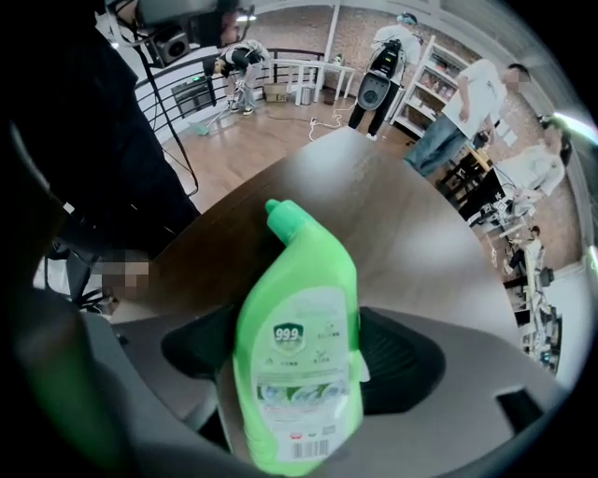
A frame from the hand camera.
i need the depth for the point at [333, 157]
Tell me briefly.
Roughly 0.20 meters from the viewpoint.
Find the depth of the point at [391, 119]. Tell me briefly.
Its depth is about 2.04 meters.
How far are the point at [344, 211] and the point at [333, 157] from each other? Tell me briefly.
0.10 meters or so.
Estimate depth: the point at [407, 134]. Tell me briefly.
2.05 meters from the camera.
